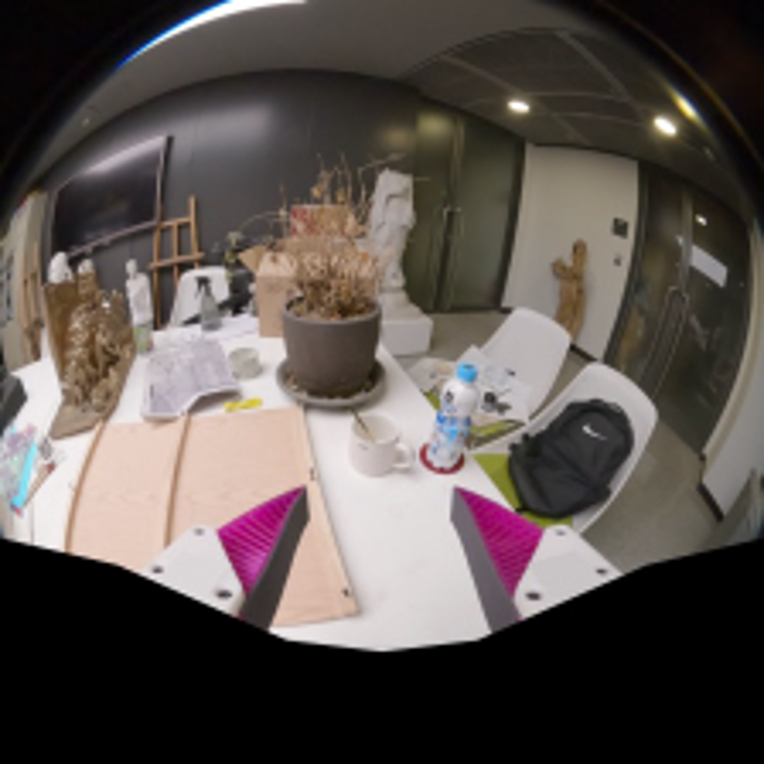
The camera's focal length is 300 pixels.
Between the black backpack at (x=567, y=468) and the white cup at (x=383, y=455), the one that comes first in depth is the white cup.
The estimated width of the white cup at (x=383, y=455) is 0.092 meters.
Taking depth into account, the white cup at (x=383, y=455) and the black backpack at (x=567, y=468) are 0.664 meters apart.
